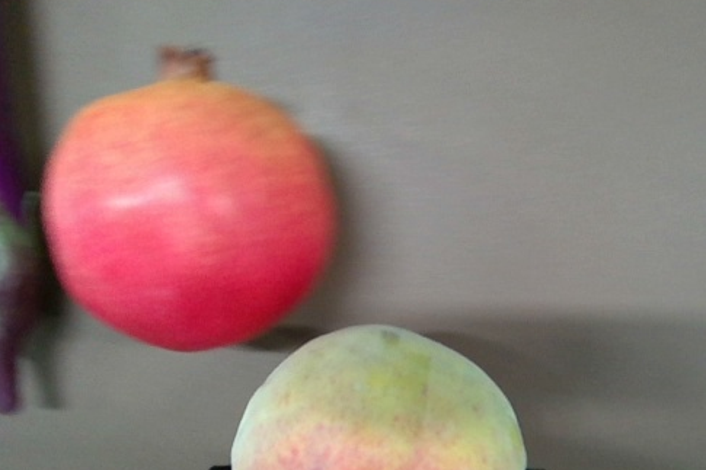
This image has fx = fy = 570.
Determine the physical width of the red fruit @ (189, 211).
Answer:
7.7cm.
